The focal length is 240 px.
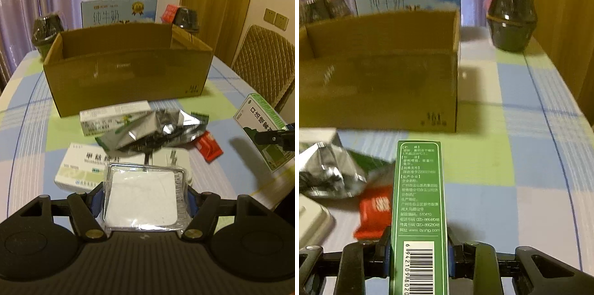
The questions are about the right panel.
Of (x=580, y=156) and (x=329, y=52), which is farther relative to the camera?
(x=329, y=52)

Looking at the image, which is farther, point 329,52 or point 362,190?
point 329,52

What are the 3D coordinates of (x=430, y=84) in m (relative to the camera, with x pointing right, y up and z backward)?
(-0.019, 0.079, -0.297)

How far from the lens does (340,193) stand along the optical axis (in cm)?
24.1

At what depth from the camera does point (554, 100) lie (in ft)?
1.422

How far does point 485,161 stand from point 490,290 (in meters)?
0.262

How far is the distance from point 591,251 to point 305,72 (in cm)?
42.4

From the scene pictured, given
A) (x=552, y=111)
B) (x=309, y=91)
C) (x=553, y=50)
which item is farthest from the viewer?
(x=553, y=50)

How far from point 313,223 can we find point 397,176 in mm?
148

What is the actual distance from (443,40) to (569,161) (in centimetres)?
32.4

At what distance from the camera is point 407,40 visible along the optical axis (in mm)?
458

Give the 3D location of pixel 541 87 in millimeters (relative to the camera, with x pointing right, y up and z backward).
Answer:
(199, 128, -466)

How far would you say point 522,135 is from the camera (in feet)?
1.176

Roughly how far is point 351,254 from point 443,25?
1.477 ft

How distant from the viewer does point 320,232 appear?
8.65 inches

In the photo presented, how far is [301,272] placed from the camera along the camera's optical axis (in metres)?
0.060

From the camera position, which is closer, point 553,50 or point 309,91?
point 309,91

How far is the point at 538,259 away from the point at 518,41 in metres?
0.582

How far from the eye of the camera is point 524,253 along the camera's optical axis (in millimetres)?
82

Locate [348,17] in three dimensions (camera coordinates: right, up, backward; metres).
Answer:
(-0.190, 0.274, -0.418)

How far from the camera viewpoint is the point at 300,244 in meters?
0.198

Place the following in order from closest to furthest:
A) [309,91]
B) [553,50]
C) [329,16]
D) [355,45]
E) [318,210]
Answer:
1. [318,210]
2. [309,91]
3. [355,45]
4. [329,16]
5. [553,50]

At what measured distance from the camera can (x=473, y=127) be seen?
368 millimetres
